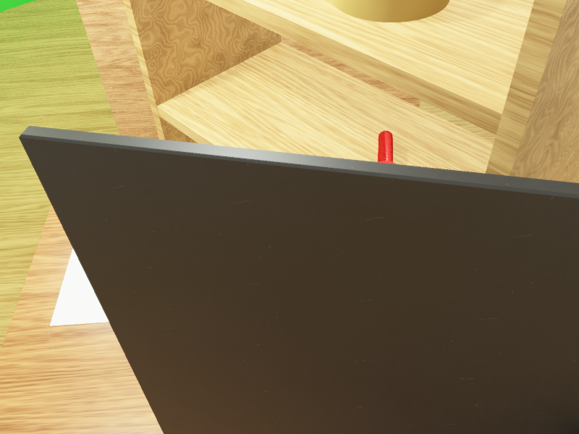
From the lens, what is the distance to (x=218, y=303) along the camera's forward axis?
0.29 meters

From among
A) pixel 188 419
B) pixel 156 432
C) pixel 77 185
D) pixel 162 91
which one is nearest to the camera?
pixel 77 185

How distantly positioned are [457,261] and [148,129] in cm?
119.5

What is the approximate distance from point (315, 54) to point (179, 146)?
3.447 feet

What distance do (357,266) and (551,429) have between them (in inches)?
6.46

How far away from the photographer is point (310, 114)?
666mm

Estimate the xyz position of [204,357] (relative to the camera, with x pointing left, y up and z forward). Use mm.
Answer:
(51, -85, 334)

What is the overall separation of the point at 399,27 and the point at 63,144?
27.7 cm

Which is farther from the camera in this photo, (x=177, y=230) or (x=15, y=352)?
(x=15, y=352)

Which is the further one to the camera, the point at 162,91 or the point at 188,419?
the point at 162,91

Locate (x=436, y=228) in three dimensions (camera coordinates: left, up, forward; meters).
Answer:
(-0.058, -0.004, 0.216)

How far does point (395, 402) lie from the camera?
32.3cm

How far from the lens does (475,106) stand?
0.34 m

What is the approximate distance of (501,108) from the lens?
1.094 ft

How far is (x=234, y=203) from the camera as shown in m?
0.23

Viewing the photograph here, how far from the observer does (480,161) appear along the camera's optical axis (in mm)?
594

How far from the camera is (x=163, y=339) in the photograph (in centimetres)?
32.8

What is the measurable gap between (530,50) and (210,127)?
0.42 m

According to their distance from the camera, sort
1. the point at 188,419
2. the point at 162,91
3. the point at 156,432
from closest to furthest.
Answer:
the point at 188,419 < the point at 156,432 < the point at 162,91

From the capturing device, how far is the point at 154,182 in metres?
0.23

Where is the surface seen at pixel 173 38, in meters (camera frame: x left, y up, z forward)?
(0.139, 0.213, 0.660)

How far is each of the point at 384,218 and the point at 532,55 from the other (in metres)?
0.15

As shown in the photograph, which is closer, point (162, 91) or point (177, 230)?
point (177, 230)
